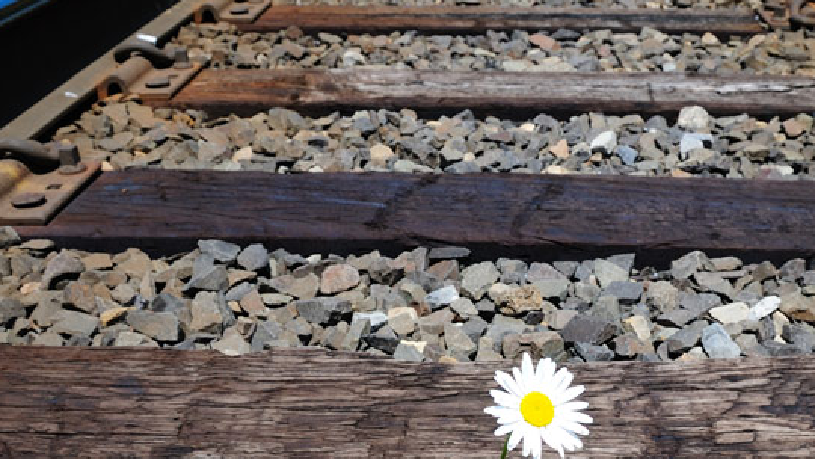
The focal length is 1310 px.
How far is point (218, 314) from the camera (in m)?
1.020
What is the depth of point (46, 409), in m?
0.878
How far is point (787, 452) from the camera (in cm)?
85.8
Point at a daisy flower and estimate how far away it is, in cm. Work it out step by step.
Pixel: (539, 408)
Edges: (504, 372), (574, 450)
Size in the image = √((574 − 504)² + (450 − 372)²) = 105 px
Physical size ≈ 5.7 cm
Distance = focal length × physical size / size in the image = 1310 × 5.7 / 105 = 71.1 cm
